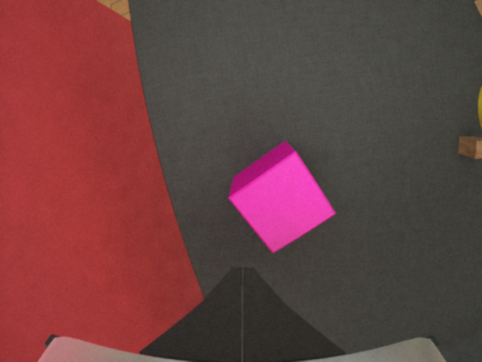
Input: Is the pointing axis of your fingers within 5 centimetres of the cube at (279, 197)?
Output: yes
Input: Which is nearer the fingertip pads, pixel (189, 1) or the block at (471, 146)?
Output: pixel (189, 1)
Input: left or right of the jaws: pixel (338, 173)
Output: right
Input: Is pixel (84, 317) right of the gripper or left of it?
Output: left
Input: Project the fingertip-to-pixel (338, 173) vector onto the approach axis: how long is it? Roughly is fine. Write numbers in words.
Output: fourteen centimetres
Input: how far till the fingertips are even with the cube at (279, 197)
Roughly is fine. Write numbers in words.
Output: eight centimetres
